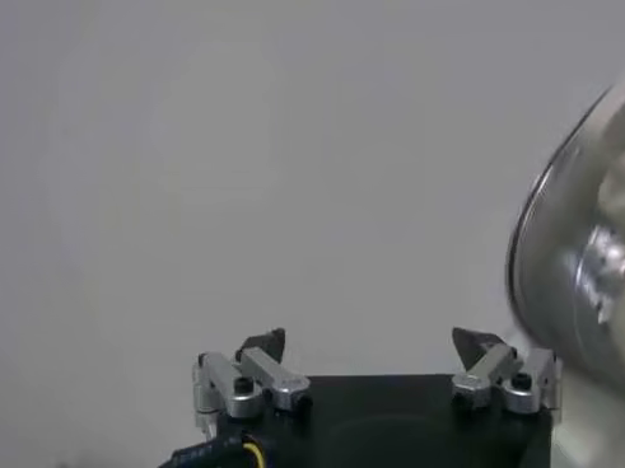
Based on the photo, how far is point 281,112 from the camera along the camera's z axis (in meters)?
0.498

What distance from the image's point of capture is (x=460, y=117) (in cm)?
46.9

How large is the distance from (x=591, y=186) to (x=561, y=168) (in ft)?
0.098

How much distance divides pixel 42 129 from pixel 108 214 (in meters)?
0.130

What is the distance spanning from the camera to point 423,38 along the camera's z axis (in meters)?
0.470

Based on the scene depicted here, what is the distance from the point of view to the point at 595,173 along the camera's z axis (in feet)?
1.097

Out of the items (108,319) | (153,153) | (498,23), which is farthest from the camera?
(108,319)

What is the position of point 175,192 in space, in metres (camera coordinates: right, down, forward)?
(-0.168, -0.051, 0.532)

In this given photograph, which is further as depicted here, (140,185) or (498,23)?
(140,185)

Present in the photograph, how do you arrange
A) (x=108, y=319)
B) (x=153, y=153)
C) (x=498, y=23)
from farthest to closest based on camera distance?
(x=108, y=319) > (x=153, y=153) > (x=498, y=23)

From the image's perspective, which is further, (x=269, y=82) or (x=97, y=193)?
(x=97, y=193)

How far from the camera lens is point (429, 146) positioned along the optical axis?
1.568 feet

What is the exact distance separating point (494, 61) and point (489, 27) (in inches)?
1.59

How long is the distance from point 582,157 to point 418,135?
181mm

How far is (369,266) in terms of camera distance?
50.8cm

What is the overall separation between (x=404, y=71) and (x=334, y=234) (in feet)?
0.675

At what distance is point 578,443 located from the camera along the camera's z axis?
0.712 feet

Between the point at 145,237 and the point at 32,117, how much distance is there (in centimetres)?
20.0

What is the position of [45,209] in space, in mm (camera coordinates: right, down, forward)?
(-340, -32, 562)

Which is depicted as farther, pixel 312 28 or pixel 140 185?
pixel 140 185

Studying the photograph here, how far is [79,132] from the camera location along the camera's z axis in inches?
21.22

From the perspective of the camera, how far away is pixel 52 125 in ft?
1.780

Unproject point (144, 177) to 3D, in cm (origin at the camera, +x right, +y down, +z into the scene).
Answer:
(-20.6, -7.0, 53.5)
